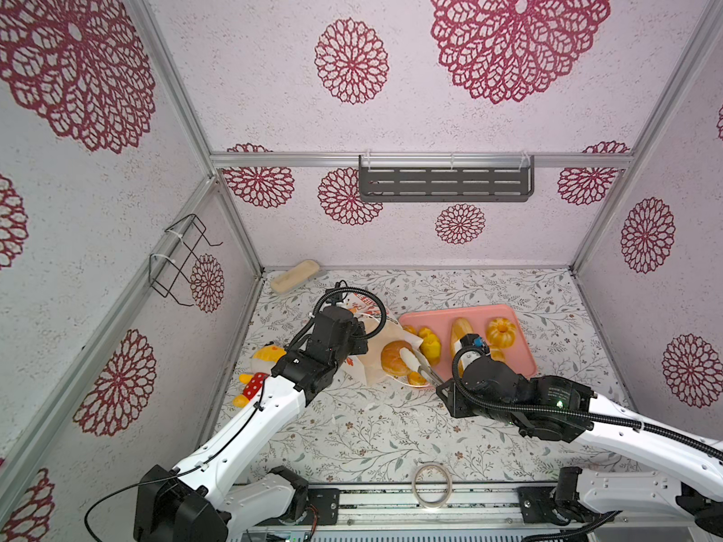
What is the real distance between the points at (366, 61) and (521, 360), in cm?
87.6
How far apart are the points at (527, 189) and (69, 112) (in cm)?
98.5
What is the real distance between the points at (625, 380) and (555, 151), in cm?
70.7
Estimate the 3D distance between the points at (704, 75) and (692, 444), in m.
0.840
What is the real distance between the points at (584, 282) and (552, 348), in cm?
37.9
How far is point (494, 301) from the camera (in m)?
1.155
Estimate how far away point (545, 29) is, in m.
0.736
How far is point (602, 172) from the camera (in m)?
1.003
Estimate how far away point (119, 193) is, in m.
0.667
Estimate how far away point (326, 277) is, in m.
1.211
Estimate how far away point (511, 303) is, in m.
1.142
